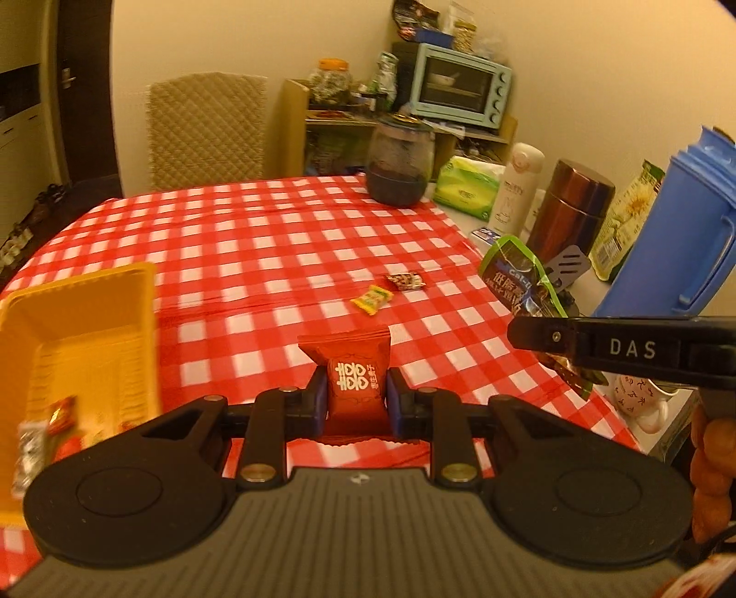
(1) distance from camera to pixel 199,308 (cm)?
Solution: 37.4 cm
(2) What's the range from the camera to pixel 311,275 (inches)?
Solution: 17.8 in
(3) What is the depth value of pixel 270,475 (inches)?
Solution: 2.3 in
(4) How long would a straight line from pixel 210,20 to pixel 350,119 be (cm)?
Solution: 73.0 cm
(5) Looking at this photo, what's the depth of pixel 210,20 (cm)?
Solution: 92.7 cm
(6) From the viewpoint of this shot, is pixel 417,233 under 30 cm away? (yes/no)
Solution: no
